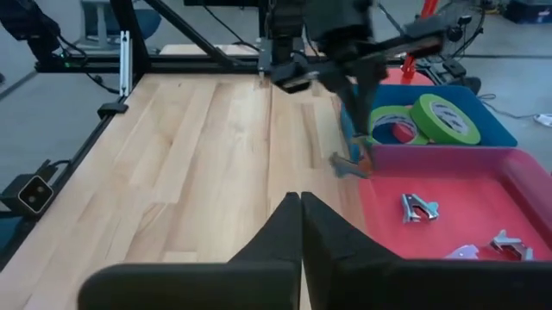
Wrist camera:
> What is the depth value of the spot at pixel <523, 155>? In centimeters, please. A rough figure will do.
41 centimeters
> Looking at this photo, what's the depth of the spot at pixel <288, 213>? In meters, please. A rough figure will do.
0.08 meters
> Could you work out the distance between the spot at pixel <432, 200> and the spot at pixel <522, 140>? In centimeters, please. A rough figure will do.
201 centimeters
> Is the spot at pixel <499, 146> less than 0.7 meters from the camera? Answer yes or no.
yes
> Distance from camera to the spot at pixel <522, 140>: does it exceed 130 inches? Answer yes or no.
no
